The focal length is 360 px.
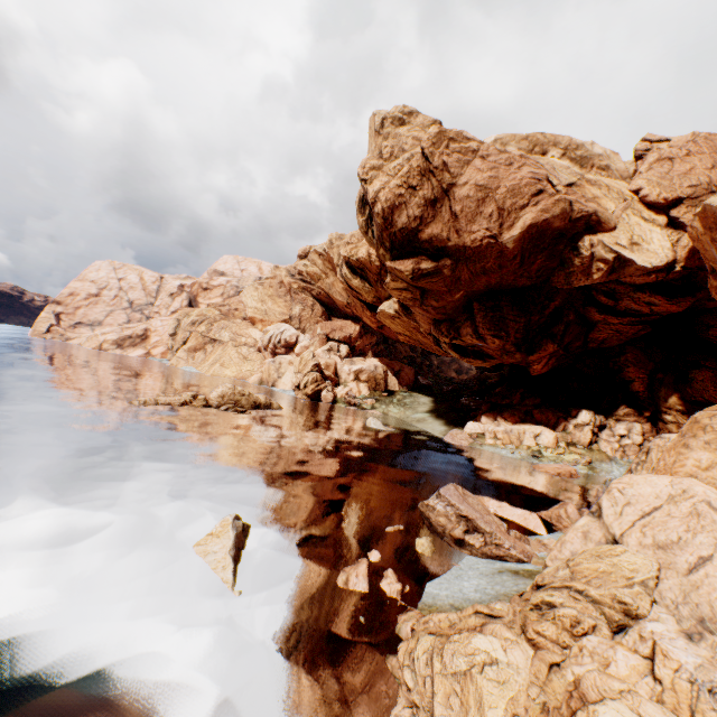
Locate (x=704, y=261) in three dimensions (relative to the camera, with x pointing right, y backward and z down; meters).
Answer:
(30.71, -31.86, -8.61)

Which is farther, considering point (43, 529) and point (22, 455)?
point (22, 455)

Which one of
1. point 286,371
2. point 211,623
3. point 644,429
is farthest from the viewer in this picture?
point 286,371

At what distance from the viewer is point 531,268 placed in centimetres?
3672

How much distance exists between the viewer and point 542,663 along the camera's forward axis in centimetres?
698

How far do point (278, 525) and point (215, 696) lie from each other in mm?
7914

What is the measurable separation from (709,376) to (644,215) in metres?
20.0

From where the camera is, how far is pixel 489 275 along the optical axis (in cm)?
3747

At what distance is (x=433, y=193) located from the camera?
3562cm

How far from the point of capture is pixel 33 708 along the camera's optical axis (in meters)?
6.80

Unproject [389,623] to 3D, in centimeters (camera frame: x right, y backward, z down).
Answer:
(92, -1071, 792)

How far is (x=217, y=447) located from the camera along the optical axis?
25.3m

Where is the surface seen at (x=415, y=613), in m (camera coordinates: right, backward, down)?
(1.75, -11.12, 7.90)

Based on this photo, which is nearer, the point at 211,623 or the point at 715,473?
the point at 211,623

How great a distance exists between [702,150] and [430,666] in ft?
173

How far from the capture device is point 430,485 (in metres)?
25.0

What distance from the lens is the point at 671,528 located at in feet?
26.1

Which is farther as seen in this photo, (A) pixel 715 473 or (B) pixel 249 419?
(B) pixel 249 419

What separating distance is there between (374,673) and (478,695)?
3.20 m

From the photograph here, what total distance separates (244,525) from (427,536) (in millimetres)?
8453

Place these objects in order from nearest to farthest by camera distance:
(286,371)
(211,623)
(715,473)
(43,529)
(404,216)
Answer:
(211,623) → (715,473) → (43,529) → (404,216) → (286,371)

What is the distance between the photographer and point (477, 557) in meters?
15.5

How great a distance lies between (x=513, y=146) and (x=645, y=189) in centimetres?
1610
